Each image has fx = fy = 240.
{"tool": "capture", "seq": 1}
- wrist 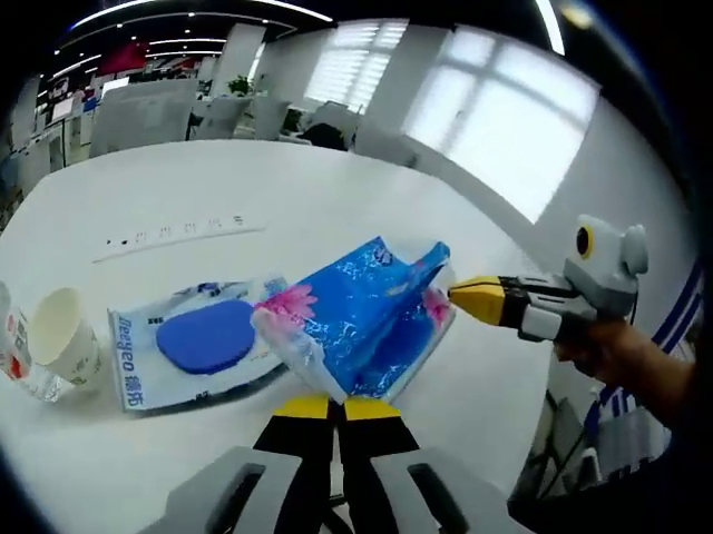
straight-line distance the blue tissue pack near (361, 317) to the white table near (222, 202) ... 395 millimetres.
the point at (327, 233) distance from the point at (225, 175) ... 304 millimetres.
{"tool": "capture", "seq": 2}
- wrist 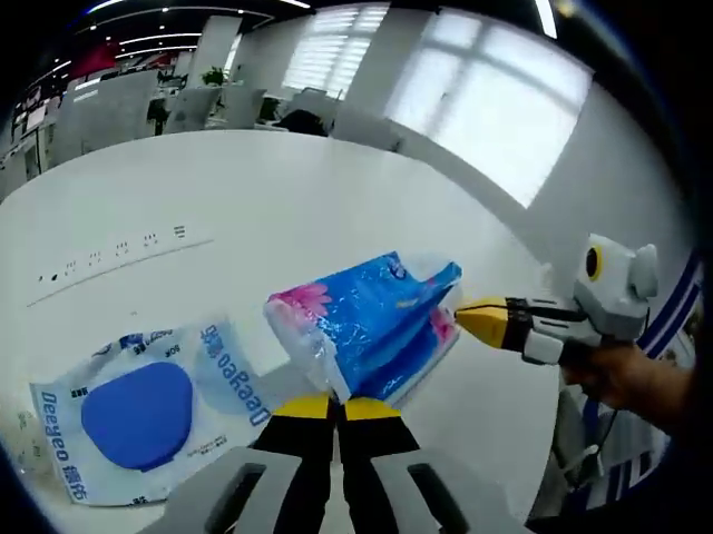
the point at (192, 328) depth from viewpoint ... 183 millimetres.
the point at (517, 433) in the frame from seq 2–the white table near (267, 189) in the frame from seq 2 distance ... 566 millimetres.
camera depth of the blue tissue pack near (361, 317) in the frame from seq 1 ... 129 millimetres.
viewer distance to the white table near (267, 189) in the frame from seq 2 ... 392 millimetres.
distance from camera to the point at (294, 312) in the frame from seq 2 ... 119 millimetres.
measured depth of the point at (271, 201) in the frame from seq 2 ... 372 millimetres.
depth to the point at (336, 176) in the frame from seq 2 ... 520 millimetres.
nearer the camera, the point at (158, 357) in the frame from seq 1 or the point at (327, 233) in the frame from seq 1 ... The point at (158, 357) in the frame from seq 1.
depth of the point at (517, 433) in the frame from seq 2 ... 212 millimetres.
